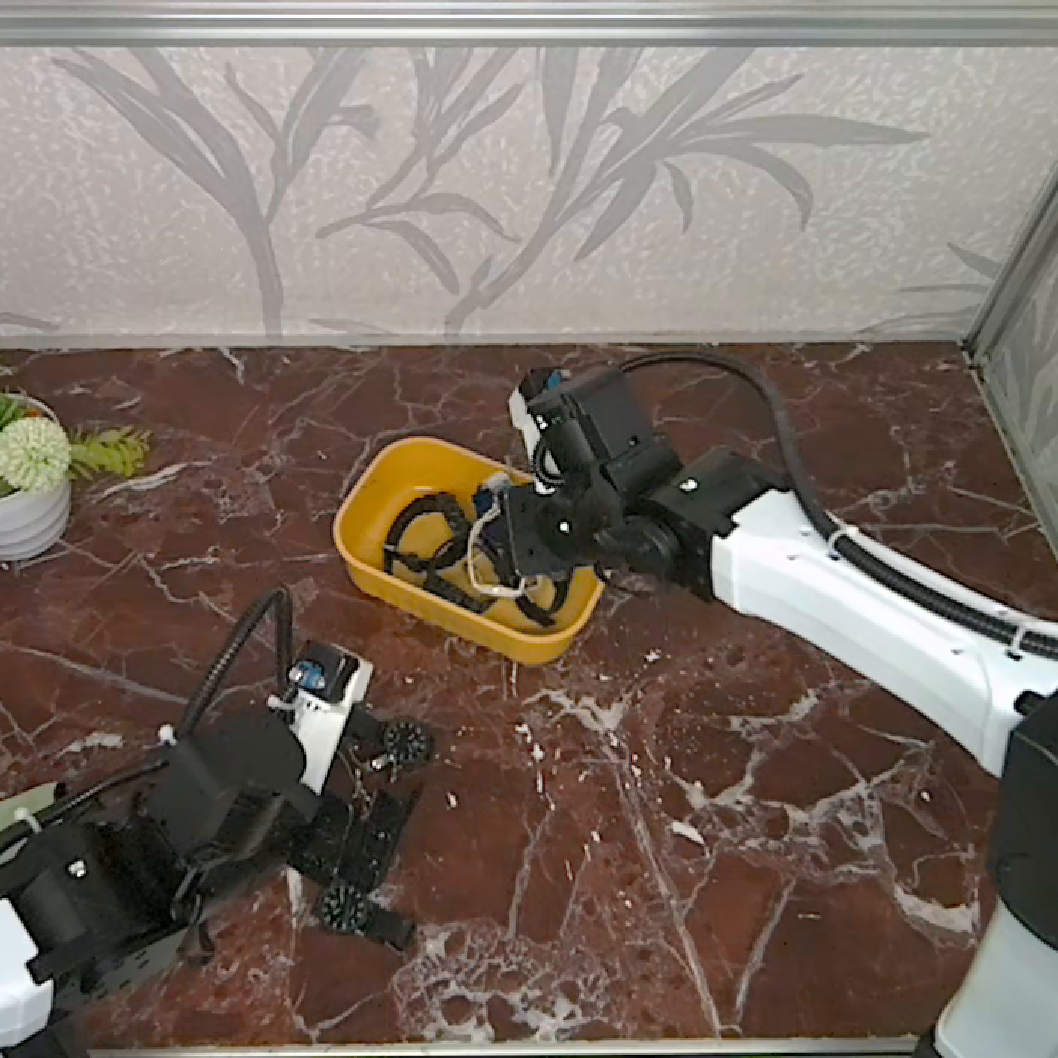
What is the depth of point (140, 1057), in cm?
79.5
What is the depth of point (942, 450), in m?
1.14
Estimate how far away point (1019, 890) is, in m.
0.50
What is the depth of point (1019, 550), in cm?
106.7
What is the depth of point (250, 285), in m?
1.22
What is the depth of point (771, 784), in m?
0.91
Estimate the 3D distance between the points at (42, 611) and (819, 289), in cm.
88.4
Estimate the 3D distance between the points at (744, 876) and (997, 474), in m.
0.53
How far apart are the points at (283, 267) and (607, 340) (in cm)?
37.0
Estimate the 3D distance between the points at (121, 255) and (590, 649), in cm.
63.7
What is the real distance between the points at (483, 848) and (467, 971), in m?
0.09
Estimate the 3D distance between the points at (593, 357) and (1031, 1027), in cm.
77.5
